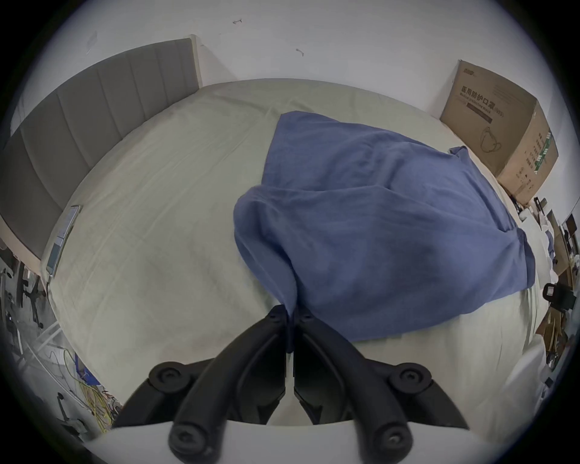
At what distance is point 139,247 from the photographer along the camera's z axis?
13.8 cm

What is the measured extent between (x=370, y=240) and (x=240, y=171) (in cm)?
16.7

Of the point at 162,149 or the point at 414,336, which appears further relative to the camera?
the point at 162,149

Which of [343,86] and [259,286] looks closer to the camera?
[259,286]

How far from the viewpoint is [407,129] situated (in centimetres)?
34.6

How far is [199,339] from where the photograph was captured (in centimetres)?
10.0

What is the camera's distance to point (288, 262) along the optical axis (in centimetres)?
12.3

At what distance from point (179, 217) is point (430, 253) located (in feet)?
0.846

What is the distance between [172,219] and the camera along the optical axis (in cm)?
15.8

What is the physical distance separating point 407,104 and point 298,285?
3.638ft

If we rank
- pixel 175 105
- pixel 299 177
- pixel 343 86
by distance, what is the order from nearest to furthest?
pixel 299 177 < pixel 175 105 < pixel 343 86

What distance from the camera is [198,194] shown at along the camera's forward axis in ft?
0.582

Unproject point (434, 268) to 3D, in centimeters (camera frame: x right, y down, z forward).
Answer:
(13.5, 3.3, 12.2)

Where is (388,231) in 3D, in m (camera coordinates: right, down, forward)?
(0.090, -0.001, 0.140)

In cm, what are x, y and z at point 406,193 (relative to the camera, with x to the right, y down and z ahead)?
(14.9, -5.1, 18.6)

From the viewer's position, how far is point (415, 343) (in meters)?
0.099

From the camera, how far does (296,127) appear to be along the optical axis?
0.263 metres

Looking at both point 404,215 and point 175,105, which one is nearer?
point 404,215

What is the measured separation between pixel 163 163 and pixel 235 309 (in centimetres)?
26.4

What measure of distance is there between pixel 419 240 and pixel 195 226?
0.221 m

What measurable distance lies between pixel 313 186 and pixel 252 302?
13.1 centimetres

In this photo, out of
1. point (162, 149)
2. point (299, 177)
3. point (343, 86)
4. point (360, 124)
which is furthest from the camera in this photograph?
point (343, 86)

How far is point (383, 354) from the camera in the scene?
9.9cm
